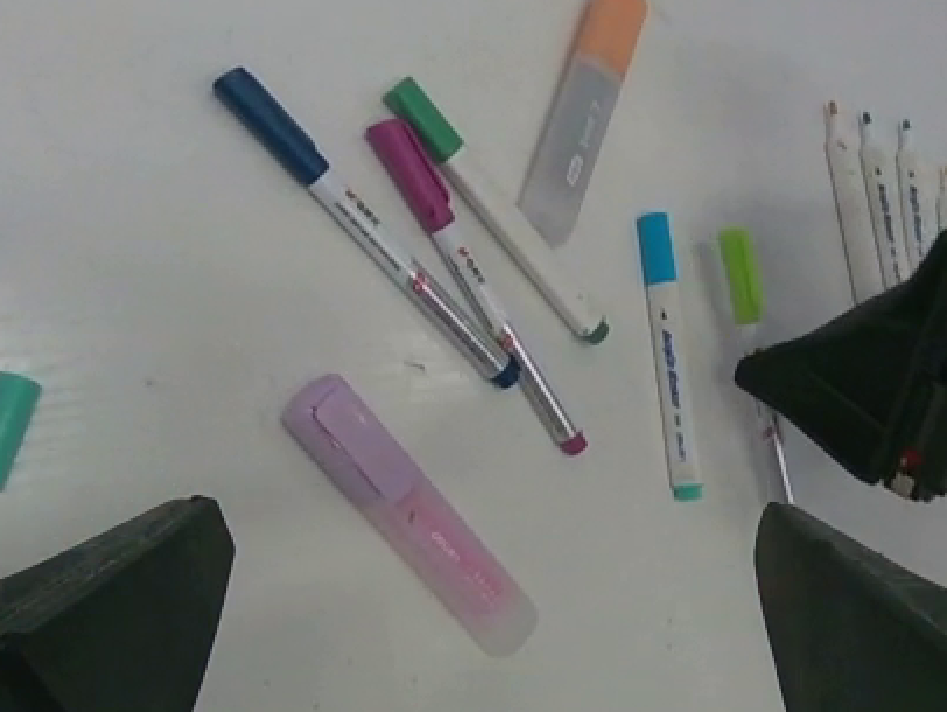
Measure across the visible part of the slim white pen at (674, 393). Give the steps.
Actual span ≈ 12.1 cm
Edge pixels: (652, 213), (688, 498)
Span in pixels = √((688 − 652)² + (498 − 213)²) = 287 px
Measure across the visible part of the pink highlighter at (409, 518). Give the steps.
Actual span ≈ 2.3 cm
Edge pixels: (387, 538), (440, 492)
Span in pixels = √((440 − 387)² + (538 − 492)²) = 70 px
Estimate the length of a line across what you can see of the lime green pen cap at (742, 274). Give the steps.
Actual span ≈ 4.3 cm
Edge pixels: (733, 230), (752, 324)
Span in pixels = √((752 − 733)² + (324 − 230)²) = 96 px
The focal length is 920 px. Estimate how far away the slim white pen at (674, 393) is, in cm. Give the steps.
Distance from the camera = focal length × actual span / span in pixels = 920 × 12.1 / 287 = 38.8 cm
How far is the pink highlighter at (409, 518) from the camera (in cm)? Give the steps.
Distance from the camera = focal length × actual span / span in pixels = 920 × 2.3 / 70 = 30.2 cm
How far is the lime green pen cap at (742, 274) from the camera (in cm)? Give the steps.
Distance from the camera = focal length × actual span / span in pixels = 920 × 4.3 / 96 = 41.2 cm
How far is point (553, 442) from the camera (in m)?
0.353
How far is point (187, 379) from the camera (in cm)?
27.4
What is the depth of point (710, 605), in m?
0.398
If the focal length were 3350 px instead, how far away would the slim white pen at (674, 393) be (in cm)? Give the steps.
Distance from the camera = focal length × actual span / span in pixels = 3350 × 12.1 / 287 = 141.2 cm
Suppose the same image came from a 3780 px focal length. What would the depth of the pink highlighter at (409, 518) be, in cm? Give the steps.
Distance from the camera = focal length × actual span / span in pixels = 3780 × 2.3 / 70 = 124.2 cm
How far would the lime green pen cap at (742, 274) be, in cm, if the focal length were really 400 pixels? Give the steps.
Distance from the camera = focal length × actual span / span in pixels = 400 × 4.3 / 96 = 17.9 cm
